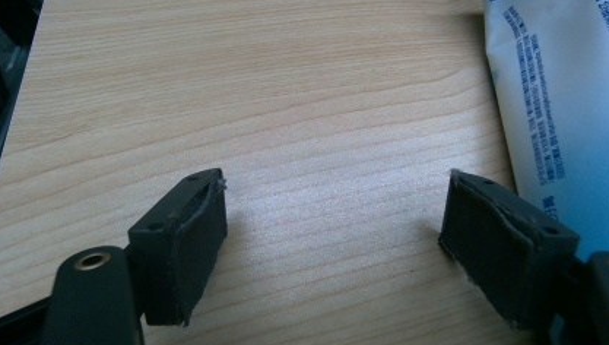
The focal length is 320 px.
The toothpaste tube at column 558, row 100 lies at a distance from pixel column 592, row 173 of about 0.028 meters.
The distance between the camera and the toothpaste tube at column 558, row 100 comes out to 0.098 meters.
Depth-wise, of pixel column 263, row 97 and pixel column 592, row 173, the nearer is pixel column 592, row 173.
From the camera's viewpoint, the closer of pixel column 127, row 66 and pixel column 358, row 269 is pixel column 358, row 269.
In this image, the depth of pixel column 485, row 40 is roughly 0.139 meters.
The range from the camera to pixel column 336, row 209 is 0.108 meters.
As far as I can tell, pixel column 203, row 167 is 0.116 meters from the camera.
